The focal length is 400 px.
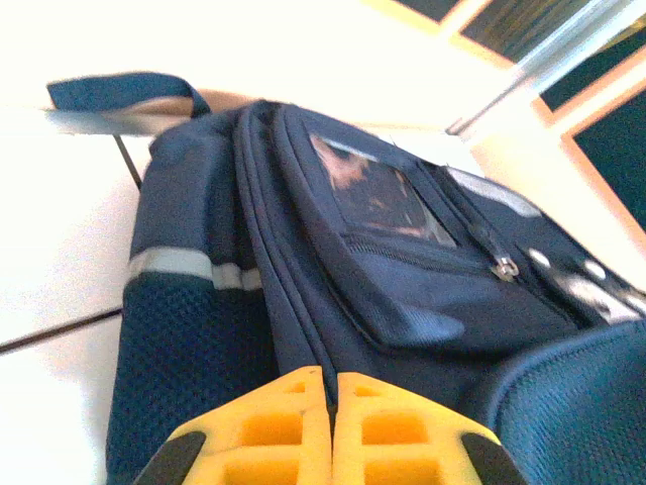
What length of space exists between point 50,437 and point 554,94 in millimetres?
665

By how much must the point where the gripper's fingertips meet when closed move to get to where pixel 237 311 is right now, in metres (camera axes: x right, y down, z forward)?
(-0.034, -0.008, 0.064)

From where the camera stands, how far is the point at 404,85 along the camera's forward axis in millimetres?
413

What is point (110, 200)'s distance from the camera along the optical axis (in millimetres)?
200

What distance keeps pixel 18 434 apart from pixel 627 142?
26.37 inches

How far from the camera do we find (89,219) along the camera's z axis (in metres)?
0.188

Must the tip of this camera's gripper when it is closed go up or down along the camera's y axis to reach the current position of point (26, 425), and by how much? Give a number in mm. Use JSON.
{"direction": "down", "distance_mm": 29}

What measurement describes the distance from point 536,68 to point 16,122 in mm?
601

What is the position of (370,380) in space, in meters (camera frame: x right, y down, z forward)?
(0.010, 0.028, 0.084)

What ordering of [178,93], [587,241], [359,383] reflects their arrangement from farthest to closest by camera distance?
[587,241] → [178,93] → [359,383]

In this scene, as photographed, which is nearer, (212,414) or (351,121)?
(212,414)

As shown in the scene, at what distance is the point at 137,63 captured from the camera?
0.216 meters

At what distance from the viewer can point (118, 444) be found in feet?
0.396

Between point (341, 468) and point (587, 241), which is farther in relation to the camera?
point (587, 241)

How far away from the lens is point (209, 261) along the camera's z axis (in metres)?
0.162

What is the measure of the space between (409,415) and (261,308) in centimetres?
10.3

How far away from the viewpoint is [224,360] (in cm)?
14.4

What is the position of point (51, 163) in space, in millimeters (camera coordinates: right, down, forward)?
(-131, -40, 192)

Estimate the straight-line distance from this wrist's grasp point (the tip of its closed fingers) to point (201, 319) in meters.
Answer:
0.070

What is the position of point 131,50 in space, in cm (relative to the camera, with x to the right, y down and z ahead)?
(-10.0, -10.3, 20.8)

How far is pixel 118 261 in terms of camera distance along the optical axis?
0.187 meters

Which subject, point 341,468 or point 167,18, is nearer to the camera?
point 341,468

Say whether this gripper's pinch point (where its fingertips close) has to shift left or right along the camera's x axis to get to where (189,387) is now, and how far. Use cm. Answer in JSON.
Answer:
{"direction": "left", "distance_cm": 4.6}

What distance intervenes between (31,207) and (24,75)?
0.067 meters

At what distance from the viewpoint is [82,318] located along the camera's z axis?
0.165 m

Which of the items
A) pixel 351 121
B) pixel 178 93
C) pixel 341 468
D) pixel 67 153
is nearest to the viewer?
pixel 341 468

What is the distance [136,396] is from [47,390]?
0.151ft
